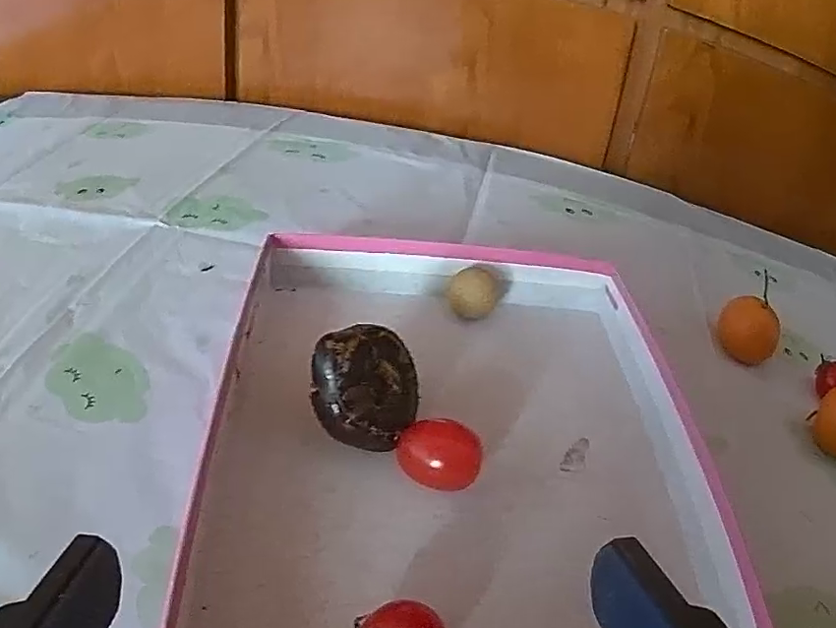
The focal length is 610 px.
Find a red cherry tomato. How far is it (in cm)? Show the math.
Location: (438, 451)
Endpoints: (396, 455), (482, 455)
Apparent span = 482 − 396 = 86 px
True span ≈ 3.1 cm
Distance from the camera = focal length × true span / apparent span = 610 × 3.1 / 86 = 22.0 cm
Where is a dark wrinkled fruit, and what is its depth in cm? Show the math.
Location: (361, 366)
Endpoints: (364, 324), (364, 449)
Apparent span = 449 − 324 = 125 px
True span ≈ 4.7 cm
Distance from the camera = focal length × true span / apparent span = 610 × 4.7 / 125 = 22.9 cm
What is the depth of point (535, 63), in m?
0.46
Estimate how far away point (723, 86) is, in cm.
41.4
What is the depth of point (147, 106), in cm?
52.8
